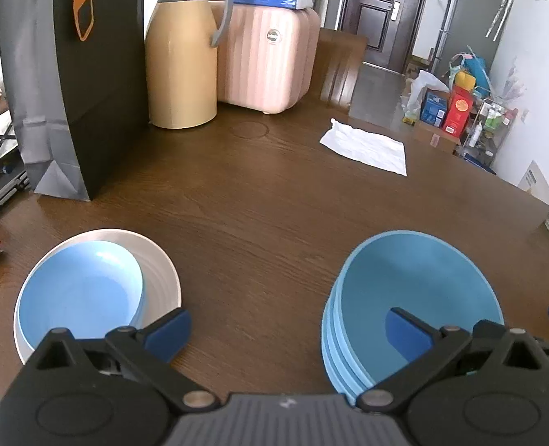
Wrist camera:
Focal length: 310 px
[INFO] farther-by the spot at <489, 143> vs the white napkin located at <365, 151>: 115.5 cm.
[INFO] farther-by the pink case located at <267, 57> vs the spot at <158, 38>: 9.0 cm.
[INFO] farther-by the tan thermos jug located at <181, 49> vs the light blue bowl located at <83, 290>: 17.8 cm.
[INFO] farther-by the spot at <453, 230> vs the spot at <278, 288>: 10.1 cm.
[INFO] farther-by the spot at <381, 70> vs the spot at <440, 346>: 410.2 cm.
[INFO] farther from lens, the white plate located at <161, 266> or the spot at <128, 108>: The spot at <128, 108>.
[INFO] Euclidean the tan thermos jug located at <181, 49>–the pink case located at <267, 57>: 16.9 cm.
